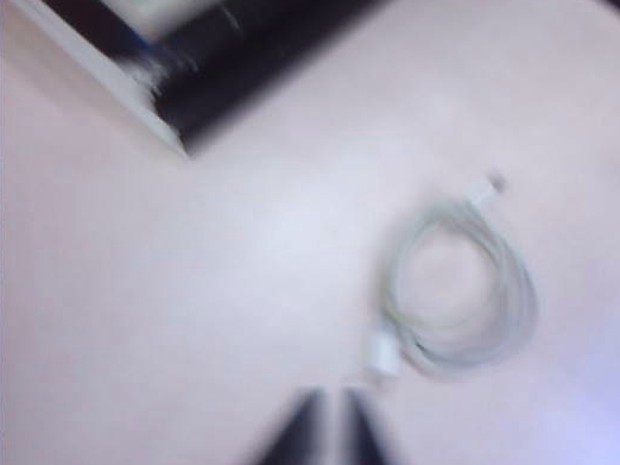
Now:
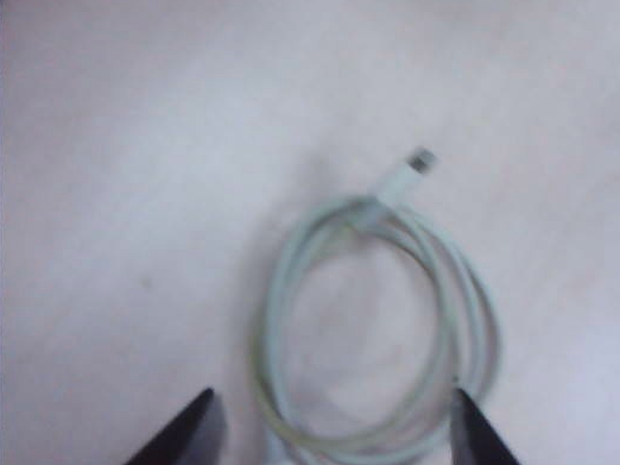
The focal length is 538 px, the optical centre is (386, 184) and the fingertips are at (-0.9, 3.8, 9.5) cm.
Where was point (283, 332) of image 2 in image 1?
[405, 272]
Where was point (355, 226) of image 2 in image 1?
[456, 218]
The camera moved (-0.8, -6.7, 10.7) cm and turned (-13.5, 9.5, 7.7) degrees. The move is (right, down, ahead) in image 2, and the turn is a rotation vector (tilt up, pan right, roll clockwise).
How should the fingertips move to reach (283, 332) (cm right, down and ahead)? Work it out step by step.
In image 1: (405, 272)
Lens distortion: small
With the camera's turn undone = (405, 272) rotated by (13.5, -9.5, -7.7) degrees = (319, 147)
Disparity in y = 147 − 332 = -185 px
Pixels from centre = 147 − 184 = -37 px
Depth = (focal length × move down − pixels from centre × move ahead) ÷ disparity = (538 × (-6.7) − (-37) × 10.7) ÷ (-185) = (-3604.6 − (-395.9)) ÷ (-185) = -3208.7 ÷ (-185) = 17.3 cm
Right of the camera = (x − centre x) × depth ÷ focal length = (283 − 386) × 17.3 ÷ 538 = -3.3 cm
Down from the camera = (y − centre y) × depth ÷ focal length = (332 − 184) × 17.3 ÷ 538 = 4.8 cm
From the fingertips = (right, down, depth) − fingertips = (-3.3, 4.8, 17.3) − (-0.9, 3.8, 9.5) = (-2.4, 1.0, 7.8) cm
Is that point where the fingertips would close? no
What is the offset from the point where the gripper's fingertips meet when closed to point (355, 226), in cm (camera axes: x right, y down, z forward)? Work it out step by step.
In image 1: (456, 218)
Lens distortion: small
With the camera's turn undone = (456, 218) rotated by (13.5, -9.5, -7.7) degrees = (362, 87)
Disparity in y = 87 − 226 = -139 px
Pixels from centre = 87 − 184 = -97 px
Depth = (focal length × move down − pixels from centre × move ahead) ÷ disparity = (538 × (-6.7) − (-97) × 10.7) ÷ (-139) = (-3604.6 − (-1037.9)) ÷ (-139) = -2566.7 ÷ (-139) = 18.5 cm
Right of the camera = (x − centre x) × depth ÷ focal length = (355 − 386) × 18.5 ÷ 538 = -1.1 cm
Down from the camera = (y − centre y) × depth ÷ focal length = (226 − 184) × 18.5 ÷ 538 = 1.4 cm
From the fingertips = (right, down, depth) − fingertips = (-1.1, 1.4, 18.5) − (-0.9, 3.8, 9.5) = (-0.2, -2.4, 9.0) cm
Is that point where the fingertips would close? no
